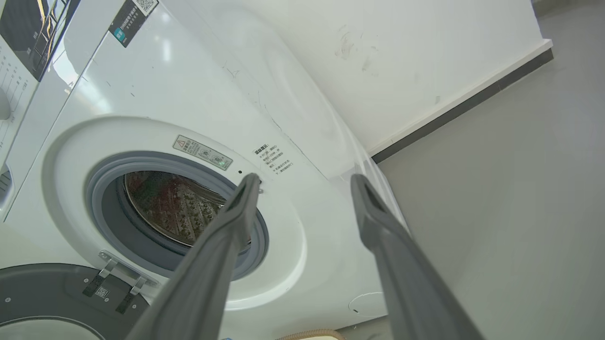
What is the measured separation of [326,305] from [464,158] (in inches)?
23.95

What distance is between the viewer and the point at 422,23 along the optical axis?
0.725 meters

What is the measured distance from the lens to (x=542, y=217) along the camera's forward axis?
0.479 m

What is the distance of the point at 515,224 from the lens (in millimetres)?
508

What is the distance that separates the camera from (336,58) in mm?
809

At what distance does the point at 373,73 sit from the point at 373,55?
6.0 centimetres

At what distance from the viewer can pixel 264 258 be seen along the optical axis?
467mm

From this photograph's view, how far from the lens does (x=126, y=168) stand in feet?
1.170

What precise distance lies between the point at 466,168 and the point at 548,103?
0.302 metres

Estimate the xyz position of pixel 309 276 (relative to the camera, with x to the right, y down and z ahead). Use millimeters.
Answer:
(16, 216, 457)

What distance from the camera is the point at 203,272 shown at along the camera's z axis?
0.065 m

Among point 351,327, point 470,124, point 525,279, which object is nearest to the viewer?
point 525,279

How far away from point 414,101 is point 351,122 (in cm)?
23.9

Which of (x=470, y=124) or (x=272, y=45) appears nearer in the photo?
(x=272, y=45)

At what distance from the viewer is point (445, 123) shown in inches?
34.72

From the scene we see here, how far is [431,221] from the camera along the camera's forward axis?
657 millimetres

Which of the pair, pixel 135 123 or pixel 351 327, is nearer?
pixel 135 123

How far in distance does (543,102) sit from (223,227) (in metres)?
0.975

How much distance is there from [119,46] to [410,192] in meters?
0.806

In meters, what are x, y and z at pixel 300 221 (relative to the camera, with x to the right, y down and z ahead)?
(-0.001, 0.087, 0.375)

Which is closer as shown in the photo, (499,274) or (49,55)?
(49,55)

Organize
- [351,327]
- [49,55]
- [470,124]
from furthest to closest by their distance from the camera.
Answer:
[470,124], [351,327], [49,55]

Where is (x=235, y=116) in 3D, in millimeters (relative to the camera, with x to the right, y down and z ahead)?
(-81, -62, 284)
